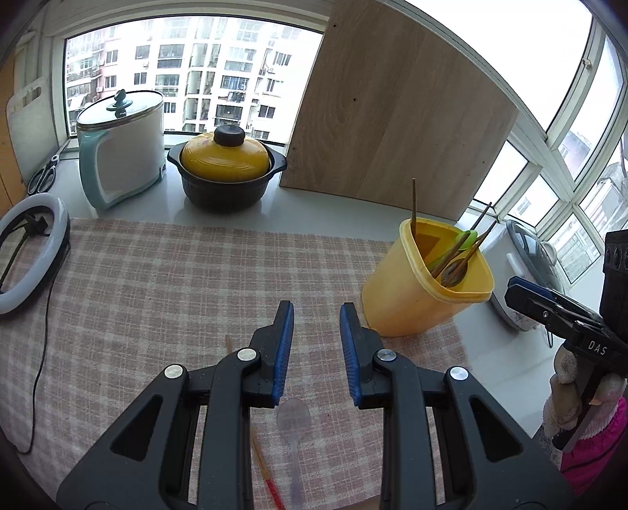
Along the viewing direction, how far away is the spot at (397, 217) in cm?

Approx. 54.7 cm.

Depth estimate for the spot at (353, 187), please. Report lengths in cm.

Approx. 51.2 cm.

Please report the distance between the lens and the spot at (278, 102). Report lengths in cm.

Approx. 46.5 cm.

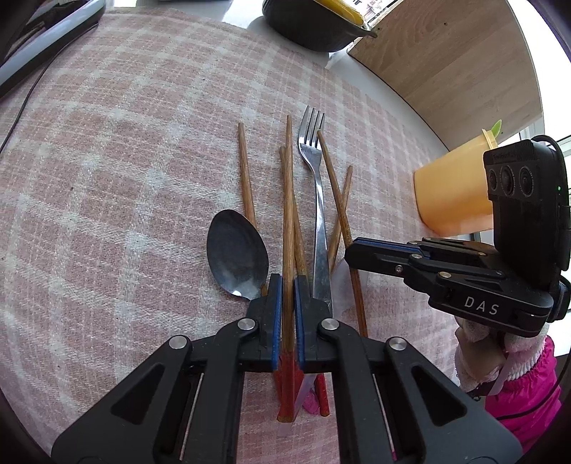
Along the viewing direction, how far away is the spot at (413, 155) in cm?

Approx. 30.7 cm.

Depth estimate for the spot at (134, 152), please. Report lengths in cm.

Approx. 11.0 cm.

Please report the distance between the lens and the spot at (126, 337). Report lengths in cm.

Approx. 8.6 cm.

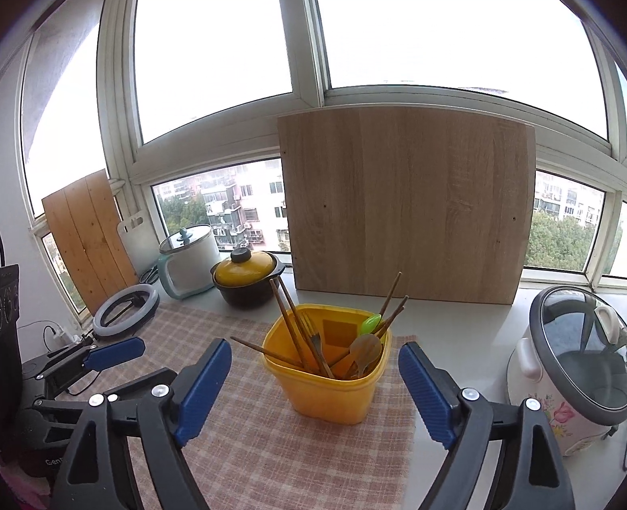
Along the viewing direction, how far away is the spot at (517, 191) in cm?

Approx. 36.7 cm.

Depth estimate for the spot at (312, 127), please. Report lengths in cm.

Approx. 46.1 cm.

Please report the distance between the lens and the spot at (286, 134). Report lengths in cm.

Approx. 48.2 cm.

